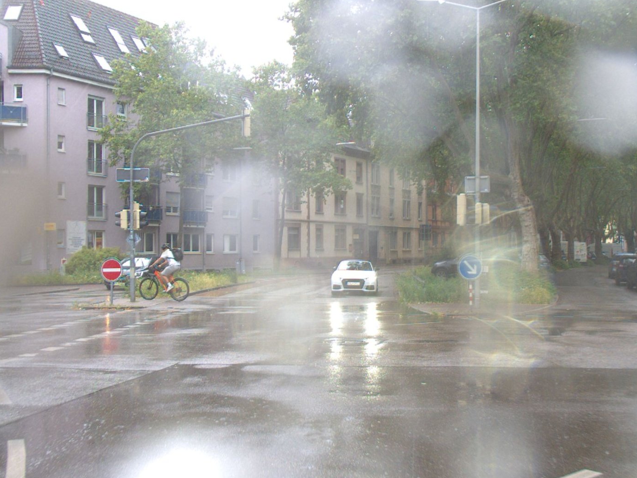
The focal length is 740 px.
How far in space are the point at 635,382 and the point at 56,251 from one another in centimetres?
4224

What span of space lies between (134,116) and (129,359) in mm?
32289

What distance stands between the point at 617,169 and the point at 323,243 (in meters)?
28.9

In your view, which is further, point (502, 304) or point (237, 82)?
point (237, 82)

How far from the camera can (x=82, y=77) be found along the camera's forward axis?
4713 centimetres

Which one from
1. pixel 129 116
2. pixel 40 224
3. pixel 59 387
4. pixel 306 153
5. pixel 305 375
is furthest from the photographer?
pixel 306 153

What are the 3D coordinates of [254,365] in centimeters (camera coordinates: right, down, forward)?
(-84, 157, 972)

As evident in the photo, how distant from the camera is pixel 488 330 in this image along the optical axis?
1912cm

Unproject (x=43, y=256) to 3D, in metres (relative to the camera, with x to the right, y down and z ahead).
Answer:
(-16.49, 1.02, 45.05)

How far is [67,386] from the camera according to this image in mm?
21090

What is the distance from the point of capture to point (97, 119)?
4876 centimetres

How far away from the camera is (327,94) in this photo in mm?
31125

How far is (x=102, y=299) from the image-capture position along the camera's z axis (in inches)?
853

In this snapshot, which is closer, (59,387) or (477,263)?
(477,263)

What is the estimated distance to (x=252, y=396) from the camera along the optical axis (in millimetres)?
7639

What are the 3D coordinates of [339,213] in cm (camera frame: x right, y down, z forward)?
(212, -236, 7400)

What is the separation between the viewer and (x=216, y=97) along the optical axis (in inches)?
1767

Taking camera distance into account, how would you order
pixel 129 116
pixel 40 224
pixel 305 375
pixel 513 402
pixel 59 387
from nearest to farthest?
pixel 305 375, pixel 513 402, pixel 59 387, pixel 40 224, pixel 129 116

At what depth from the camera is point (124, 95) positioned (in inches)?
1812

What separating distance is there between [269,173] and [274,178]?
8343mm

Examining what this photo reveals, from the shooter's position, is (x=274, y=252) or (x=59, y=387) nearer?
(x=59, y=387)

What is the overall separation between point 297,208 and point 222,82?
1922 cm

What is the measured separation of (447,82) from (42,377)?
18.2m
